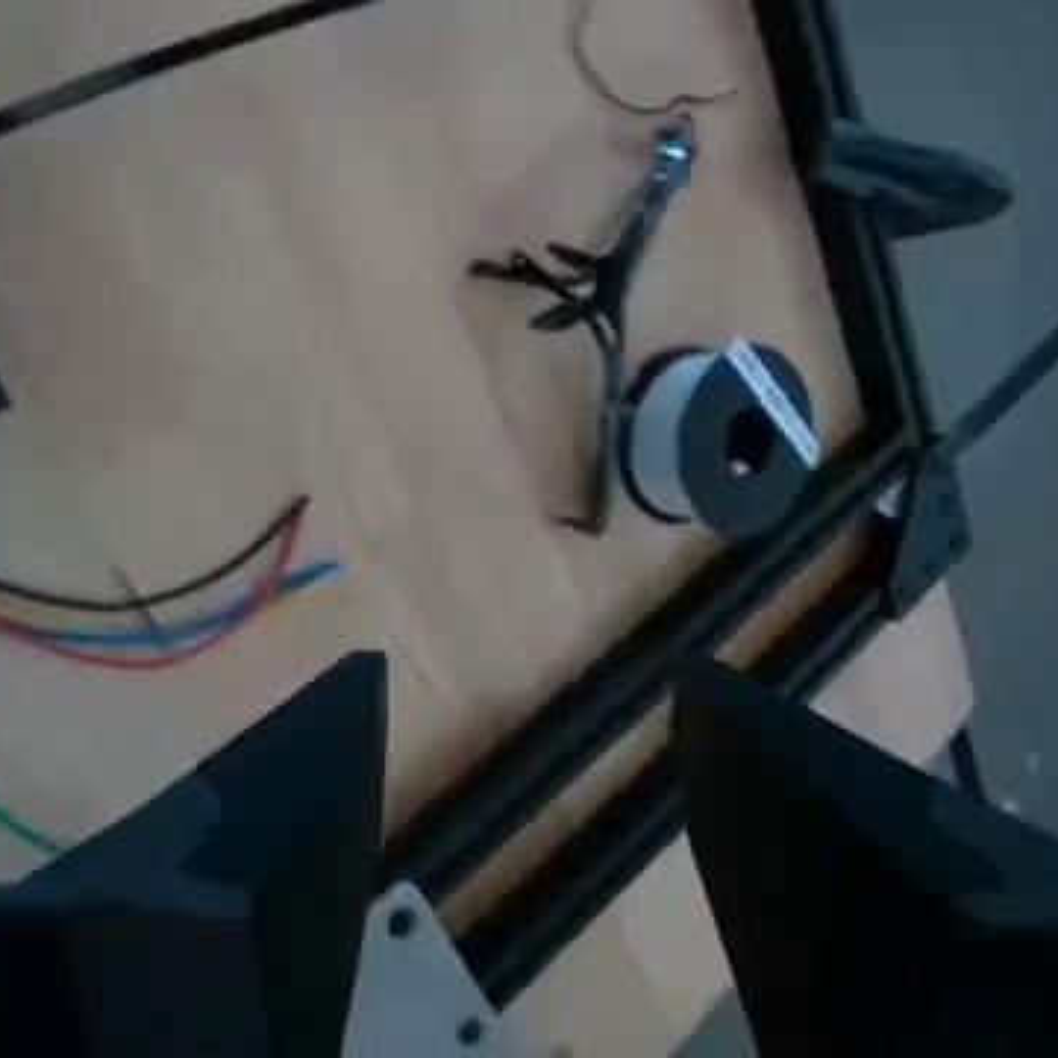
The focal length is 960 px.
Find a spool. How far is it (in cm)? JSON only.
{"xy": [715, 424], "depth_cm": 33.4}
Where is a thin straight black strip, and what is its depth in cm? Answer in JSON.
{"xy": [1041, 357], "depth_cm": 199.9}
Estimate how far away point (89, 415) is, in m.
0.26
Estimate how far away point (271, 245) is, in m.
0.28
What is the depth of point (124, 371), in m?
0.26
